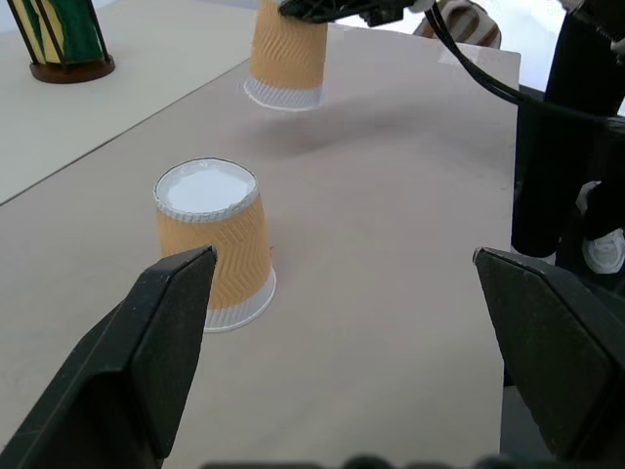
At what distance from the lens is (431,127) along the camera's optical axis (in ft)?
1.374

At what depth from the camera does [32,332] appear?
218 mm

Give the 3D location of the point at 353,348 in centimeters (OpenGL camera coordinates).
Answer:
(2.3, -6.4, -21.8)

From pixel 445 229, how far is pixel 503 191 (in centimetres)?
8.5

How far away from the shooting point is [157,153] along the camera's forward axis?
1.183ft

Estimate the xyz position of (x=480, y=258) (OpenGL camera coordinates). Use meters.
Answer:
(0.044, -0.006, -0.101)

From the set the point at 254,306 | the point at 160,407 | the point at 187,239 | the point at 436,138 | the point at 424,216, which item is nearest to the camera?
the point at 160,407

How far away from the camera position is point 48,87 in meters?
0.460

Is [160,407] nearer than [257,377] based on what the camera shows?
Yes

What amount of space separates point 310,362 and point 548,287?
0.158 meters

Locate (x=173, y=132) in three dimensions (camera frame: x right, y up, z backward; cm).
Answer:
(-14.2, 10.5, -39.1)

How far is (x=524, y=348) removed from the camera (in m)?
0.080

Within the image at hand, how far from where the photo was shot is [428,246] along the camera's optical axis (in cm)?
28.2

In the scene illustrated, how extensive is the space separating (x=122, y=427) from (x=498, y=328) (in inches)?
3.20

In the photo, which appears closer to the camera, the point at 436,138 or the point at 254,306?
the point at 254,306

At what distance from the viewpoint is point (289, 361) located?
0.211 meters

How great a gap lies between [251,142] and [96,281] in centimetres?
19.8

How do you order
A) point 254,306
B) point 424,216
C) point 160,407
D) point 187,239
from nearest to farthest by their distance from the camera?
1. point 160,407
2. point 187,239
3. point 254,306
4. point 424,216

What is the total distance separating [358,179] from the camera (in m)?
0.341

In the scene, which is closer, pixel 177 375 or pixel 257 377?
pixel 177 375

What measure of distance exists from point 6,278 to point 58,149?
0.164m

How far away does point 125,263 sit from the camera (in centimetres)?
25.8

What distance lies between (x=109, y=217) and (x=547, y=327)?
0.299 metres
